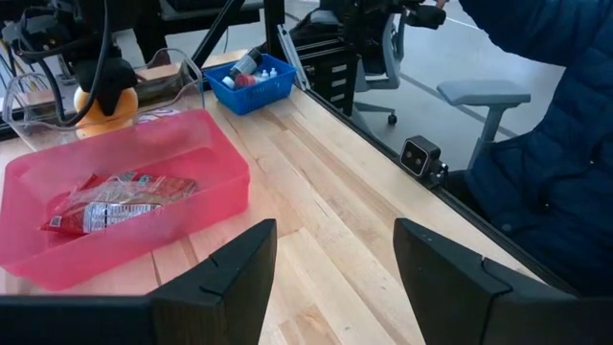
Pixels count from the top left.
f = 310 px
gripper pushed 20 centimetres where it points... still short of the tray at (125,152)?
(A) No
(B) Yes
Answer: B
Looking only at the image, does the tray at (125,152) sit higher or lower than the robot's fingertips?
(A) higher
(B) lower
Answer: A
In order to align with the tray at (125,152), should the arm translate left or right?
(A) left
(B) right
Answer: A
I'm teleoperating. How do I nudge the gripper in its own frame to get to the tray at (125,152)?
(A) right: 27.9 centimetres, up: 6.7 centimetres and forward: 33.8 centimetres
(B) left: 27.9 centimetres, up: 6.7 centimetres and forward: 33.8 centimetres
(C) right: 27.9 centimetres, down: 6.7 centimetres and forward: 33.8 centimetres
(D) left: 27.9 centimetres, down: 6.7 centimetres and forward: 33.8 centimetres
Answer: D
